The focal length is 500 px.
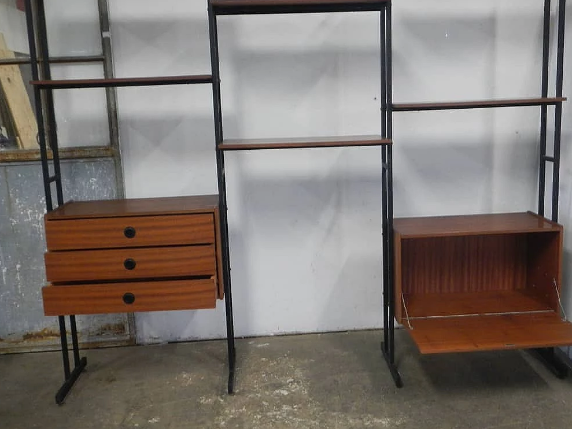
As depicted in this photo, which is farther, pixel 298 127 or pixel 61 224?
pixel 298 127

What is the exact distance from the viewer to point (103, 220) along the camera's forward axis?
7.04 feet

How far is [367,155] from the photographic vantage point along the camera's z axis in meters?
2.69

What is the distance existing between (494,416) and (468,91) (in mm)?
1605

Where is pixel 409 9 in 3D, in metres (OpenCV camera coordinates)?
(0.65, -1.07, 2.55)

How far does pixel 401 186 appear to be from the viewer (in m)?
2.72

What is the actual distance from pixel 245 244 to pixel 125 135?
0.86 meters

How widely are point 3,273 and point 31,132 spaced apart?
0.78 m

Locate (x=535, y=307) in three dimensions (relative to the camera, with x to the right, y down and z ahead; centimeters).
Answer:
(120, 45, 239)

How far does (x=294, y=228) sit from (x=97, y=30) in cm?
145

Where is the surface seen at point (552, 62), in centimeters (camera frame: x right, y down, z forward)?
(137, -78, 251)

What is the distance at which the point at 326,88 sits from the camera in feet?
8.58

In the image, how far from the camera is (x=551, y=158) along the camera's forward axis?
2.32 metres

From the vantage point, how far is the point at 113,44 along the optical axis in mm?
2549

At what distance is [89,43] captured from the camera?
8.34 ft

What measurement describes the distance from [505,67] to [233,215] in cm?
167

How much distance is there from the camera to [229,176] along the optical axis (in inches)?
106

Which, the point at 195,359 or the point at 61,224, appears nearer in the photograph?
the point at 61,224

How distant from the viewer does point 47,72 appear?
7.60ft

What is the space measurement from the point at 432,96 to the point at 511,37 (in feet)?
1.68
